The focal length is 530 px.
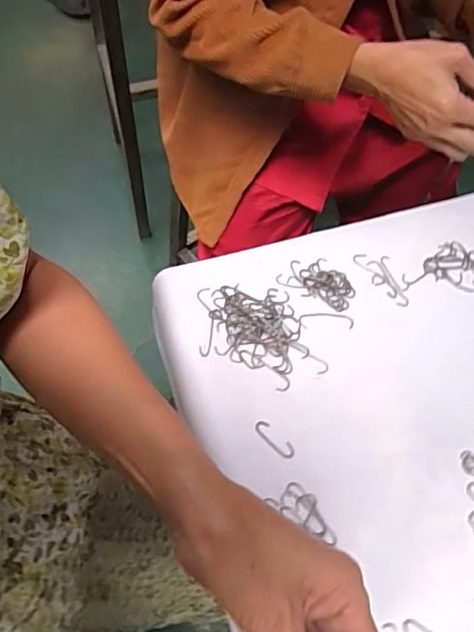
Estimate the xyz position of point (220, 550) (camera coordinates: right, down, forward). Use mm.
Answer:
(-8, 106, 240)

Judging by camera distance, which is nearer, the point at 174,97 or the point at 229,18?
the point at 229,18

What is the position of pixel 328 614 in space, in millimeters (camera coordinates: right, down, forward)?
(40, 133, 239)

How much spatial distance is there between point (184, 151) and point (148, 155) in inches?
36.43

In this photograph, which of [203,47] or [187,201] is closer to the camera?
[203,47]

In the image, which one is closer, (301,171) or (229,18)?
(229,18)

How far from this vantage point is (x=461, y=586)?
406 mm

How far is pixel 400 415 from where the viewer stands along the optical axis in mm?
456

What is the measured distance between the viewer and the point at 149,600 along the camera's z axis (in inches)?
22.91

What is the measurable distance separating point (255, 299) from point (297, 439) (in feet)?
0.436

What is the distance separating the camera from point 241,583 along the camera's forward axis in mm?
234

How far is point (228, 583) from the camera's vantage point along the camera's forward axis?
235mm

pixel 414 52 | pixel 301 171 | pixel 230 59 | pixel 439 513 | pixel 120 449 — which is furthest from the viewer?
pixel 301 171

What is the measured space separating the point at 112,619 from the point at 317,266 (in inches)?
15.51

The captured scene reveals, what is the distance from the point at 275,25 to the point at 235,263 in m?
0.233

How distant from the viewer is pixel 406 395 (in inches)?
18.28

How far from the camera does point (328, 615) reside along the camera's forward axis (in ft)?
0.787

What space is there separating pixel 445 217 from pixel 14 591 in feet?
1.654

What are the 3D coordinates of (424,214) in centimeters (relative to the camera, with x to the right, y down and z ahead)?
(19.0, -10.3, 55.3)

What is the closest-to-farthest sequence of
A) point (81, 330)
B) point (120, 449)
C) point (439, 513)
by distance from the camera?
point (120, 449), point (81, 330), point (439, 513)

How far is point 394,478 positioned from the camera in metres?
0.437

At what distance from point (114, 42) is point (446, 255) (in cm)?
69.8

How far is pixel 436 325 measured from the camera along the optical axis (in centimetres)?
49.9
